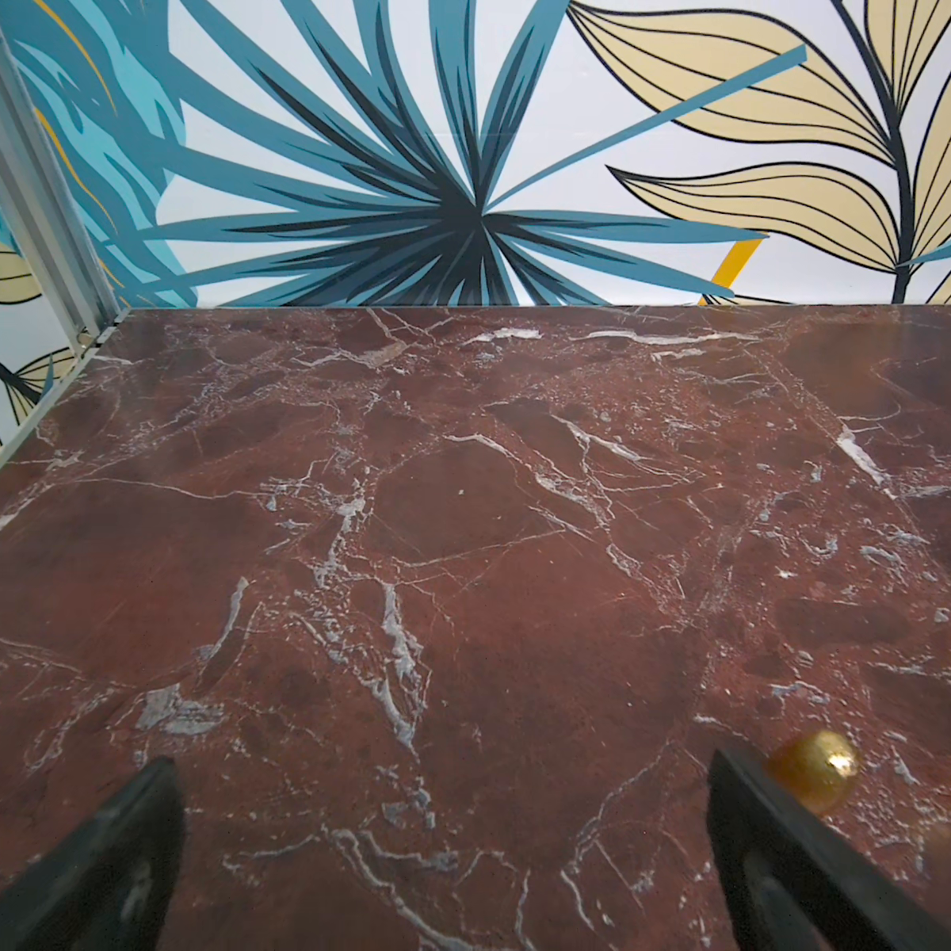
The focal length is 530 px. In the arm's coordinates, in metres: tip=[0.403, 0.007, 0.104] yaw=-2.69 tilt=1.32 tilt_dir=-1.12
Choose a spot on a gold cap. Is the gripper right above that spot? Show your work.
Gold cap: pixel (813, 764)
Spot straight below the gripper: (438, 909)
Offset right in the image ≈ 0.107 m
Offset up in the image ≈ 0.025 m
Image right, in the arm's axes = (cos(yaw), sin(yaw)) = (cos(-2.69), sin(-2.69)) = (-0.900, -0.436)
Image up, in the arm's axes = (-sin(yaw), cos(yaw)) = (0.436, -0.900)
Move = offset right × image right + offset up × image up = 0.107 × (-0.900, -0.436) + 0.025 × (0.436, -0.900) = (-0.085, -0.069) m
Target = tip + move = (0.403, 0.007) + (-0.085, -0.069) = (0.318, -0.062) m
Length of the move = √((-0.085)² + (-0.069)²) = 0.109 m
Lined up (within 0.02 m)? 0.109 ≥ 0.02, so no
